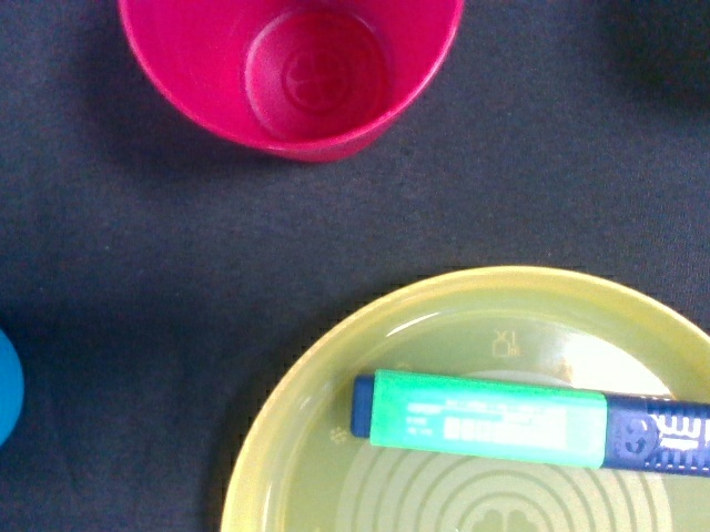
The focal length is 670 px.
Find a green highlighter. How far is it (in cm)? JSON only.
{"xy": [489, 420], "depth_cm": 21.7}
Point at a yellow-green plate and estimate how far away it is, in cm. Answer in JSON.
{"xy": [333, 399], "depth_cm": 23.1}
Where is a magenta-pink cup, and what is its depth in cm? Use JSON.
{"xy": [293, 67], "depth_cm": 23.3}
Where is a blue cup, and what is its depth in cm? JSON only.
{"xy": [6, 389], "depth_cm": 21.7}
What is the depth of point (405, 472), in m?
0.232
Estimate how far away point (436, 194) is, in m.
0.234
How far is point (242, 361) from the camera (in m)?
0.235
